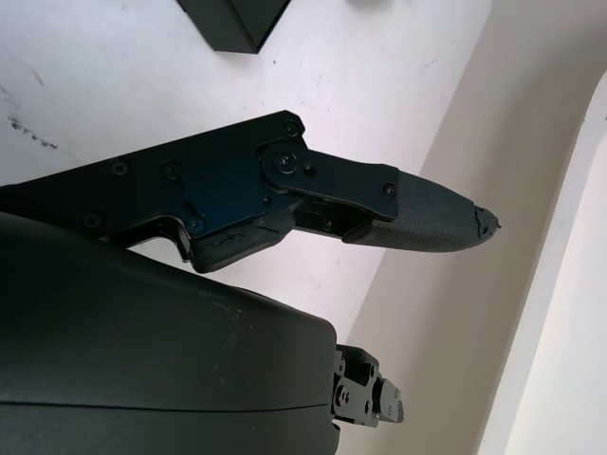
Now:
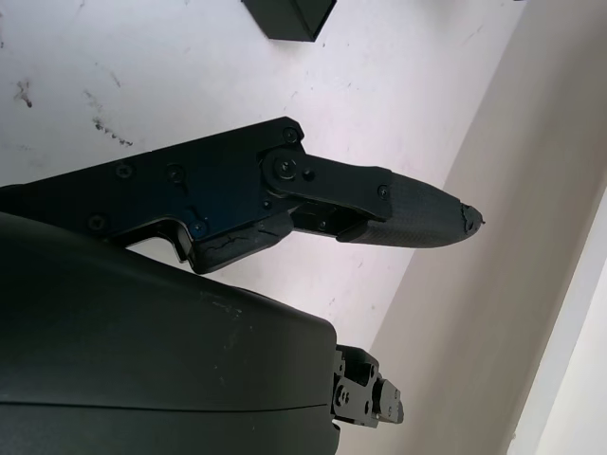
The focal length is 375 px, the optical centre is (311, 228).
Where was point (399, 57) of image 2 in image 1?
[354, 80]
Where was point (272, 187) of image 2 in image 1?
moved
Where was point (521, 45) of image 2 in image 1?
[474, 78]
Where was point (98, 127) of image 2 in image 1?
[15, 126]
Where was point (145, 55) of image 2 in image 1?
[74, 55]
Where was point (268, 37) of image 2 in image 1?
[214, 49]
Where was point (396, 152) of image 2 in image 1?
hidden
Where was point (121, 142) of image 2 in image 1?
[44, 144]
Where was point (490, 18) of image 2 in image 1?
[444, 51]
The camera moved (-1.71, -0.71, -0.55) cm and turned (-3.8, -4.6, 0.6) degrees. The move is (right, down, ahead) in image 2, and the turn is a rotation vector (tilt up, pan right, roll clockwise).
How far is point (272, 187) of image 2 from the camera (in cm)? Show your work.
Match in image 1: it moved, so can't triangulate
Estimated depth ≈ 8.5 cm
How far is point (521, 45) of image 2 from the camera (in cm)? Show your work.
Match in image 1: (474, 78)
Lens distortion: small
Without the rotation = (474, 78) rotated by (3.8, 4.6, -0.6) degrees = (515, 40)
Disparity in x = 515 - 521 = -6 px, too small to triangulate
Estimated depth ≈ 84.1 cm
